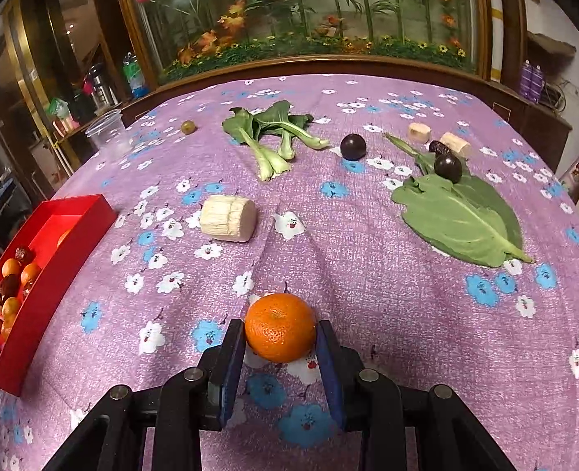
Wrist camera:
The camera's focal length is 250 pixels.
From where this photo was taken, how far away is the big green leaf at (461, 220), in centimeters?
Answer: 15.7 centimeters
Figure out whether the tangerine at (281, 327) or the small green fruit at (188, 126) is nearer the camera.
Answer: The tangerine
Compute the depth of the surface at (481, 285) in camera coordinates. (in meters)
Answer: 0.129 meters
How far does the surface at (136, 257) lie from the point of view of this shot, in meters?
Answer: 0.183 meters
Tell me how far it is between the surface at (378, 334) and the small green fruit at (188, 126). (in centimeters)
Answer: 38.4 centimeters
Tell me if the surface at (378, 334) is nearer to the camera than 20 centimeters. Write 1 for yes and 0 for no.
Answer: 1
